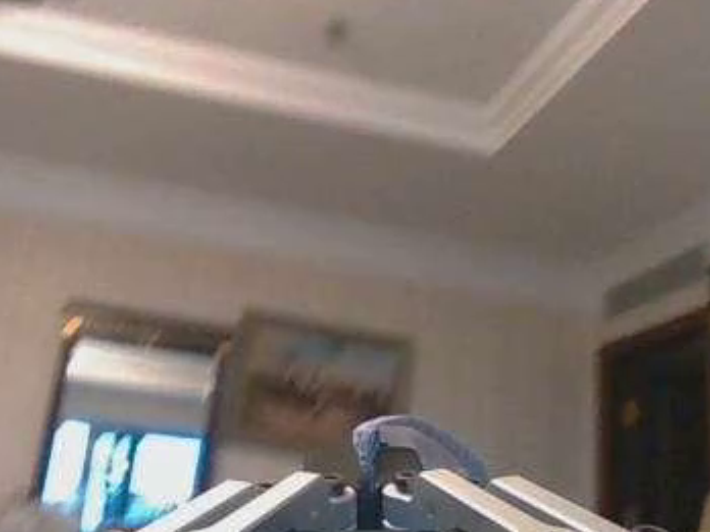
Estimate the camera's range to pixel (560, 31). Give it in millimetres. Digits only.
2546
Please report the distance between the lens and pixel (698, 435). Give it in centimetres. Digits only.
357.8
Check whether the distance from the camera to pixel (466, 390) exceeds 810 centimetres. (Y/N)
N
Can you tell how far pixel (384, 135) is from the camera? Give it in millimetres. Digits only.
3036
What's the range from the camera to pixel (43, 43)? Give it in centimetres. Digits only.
271.4
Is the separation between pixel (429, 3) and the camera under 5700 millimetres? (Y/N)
Y
